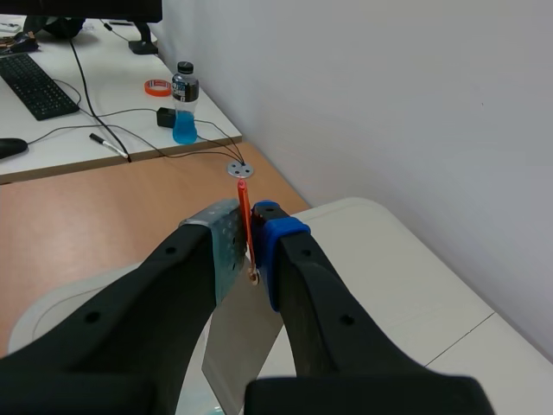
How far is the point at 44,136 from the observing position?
880 millimetres

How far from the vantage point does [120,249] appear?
0.691 m

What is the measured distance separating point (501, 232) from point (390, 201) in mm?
209

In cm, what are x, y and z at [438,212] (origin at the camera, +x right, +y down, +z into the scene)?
(27.8, 1.2, 59.5)

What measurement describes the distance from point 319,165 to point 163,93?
652 mm

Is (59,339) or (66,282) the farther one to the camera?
(66,282)

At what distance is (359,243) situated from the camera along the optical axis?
52.6 cm

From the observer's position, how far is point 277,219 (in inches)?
4.37

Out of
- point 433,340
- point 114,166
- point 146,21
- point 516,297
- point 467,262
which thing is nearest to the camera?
point 433,340

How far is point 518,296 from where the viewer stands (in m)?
0.518

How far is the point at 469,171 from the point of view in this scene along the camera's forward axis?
53.1cm

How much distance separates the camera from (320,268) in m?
0.083

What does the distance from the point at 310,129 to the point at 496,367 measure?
59.2 centimetres

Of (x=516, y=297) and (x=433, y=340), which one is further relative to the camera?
(x=516, y=297)

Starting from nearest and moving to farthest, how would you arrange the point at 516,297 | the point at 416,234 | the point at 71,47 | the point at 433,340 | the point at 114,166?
the point at 433,340 → the point at 516,297 → the point at 416,234 → the point at 114,166 → the point at 71,47

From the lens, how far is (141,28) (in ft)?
4.463

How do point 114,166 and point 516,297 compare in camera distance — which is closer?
point 516,297

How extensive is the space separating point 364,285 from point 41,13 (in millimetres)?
1221

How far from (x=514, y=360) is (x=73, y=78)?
4.475 feet

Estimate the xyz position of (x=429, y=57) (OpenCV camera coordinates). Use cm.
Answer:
(23.6, -23.6, 53.3)

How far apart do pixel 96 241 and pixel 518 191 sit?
760 millimetres

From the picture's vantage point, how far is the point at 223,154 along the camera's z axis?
99.6 cm

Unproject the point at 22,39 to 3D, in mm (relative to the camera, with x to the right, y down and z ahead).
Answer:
(-927, -594, 1193)
